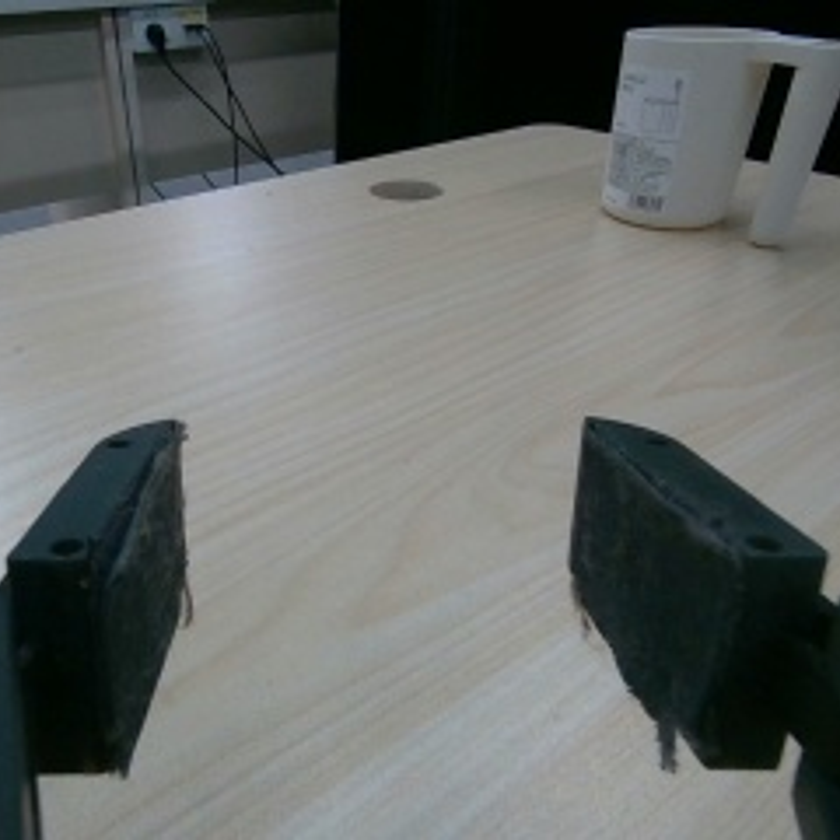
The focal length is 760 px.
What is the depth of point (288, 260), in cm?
38.3
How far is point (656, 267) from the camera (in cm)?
37.4
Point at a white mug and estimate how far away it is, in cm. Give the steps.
Pixel: (694, 71)
Opposite edges: (613, 115), (817, 145)
Span in pixels = √((817 − 613)² + (145 − 115)²) = 206 px
True span ≈ 9.9 cm
Depth = focal length × true span / span in pixels = 760 × 9.9 / 206 = 36.5 cm
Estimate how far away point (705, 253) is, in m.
0.388
